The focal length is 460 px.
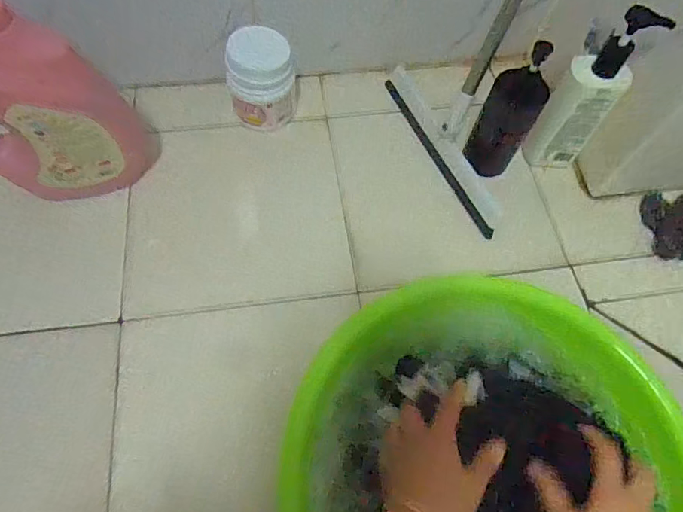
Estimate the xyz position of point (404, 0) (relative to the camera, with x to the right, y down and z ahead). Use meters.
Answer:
(0.090, -0.371, 0.655)

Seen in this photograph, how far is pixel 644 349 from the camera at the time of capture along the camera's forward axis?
596mm

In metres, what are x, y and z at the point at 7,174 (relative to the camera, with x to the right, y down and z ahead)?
(-0.423, -0.104, 0.576)

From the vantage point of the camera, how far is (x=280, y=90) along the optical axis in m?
0.65

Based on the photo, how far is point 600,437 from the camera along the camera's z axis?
396 mm

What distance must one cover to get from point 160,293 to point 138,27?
363mm

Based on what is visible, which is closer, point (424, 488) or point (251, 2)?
point (424, 488)

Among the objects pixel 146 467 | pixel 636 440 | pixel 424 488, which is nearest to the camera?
pixel 424 488

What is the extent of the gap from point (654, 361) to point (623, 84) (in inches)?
13.96

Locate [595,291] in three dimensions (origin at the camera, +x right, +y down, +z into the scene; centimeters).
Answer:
(34.2, 4.8, 61.8)

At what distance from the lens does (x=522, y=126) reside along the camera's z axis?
611mm

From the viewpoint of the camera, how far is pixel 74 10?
578mm

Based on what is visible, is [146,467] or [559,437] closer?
[559,437]

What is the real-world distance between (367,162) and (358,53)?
0.17 metres

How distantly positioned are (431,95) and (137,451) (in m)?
0.64

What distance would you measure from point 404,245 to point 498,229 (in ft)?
0.45

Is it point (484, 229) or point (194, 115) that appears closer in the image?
point (484, 229)

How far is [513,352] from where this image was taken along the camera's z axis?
18.97 inches

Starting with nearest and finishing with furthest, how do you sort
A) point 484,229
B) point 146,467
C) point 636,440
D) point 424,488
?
point 424,488 → point 636,440 → point 146,467 → point 484,229

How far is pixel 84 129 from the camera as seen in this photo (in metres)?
0.53

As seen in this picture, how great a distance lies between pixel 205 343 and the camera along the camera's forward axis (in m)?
0.56

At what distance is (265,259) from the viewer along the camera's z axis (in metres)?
0.64

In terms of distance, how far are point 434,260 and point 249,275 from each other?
0.834 feet
